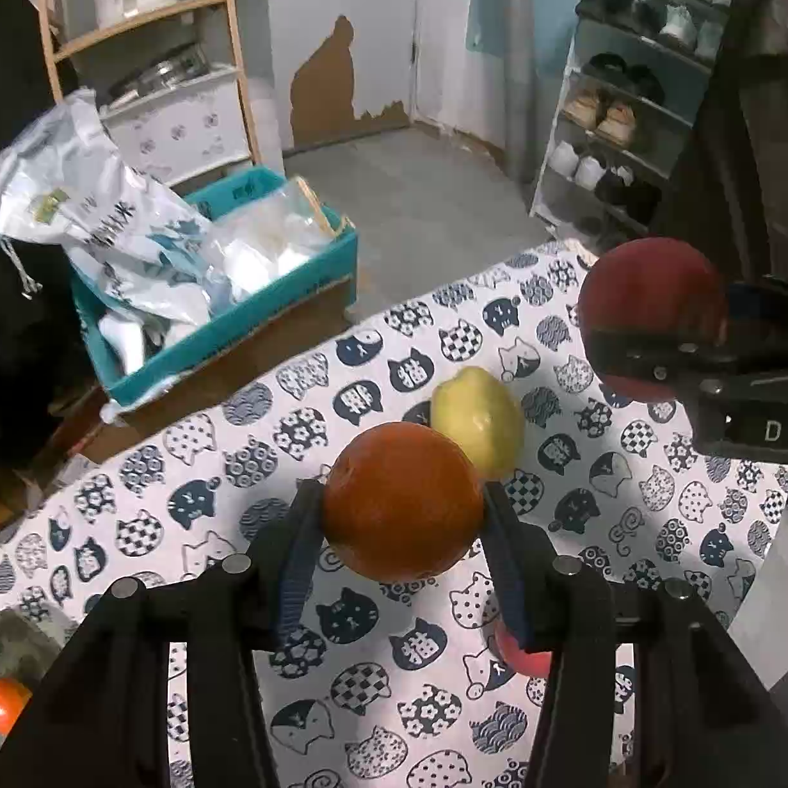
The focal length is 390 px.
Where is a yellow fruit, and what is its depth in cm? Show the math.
Pixel: (481, 419)
Opposite edges: (445, 381), (517, 457)
Size in pixels = sqrt((517 - 445)**2 + (457 - 381)**2) = 105 px
Physical size ~ 7.4 cm
Distance = focal length * physical size / size in pixels = 390 * 7.4 / 105 = 27.5 cm
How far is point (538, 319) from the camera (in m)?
0.364
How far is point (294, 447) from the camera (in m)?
0.285
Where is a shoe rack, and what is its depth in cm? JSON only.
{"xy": [625, 116], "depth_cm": 68.7}
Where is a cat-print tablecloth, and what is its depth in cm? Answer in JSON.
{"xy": [158, 487], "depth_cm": 25.0}
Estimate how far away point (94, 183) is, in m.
0.319
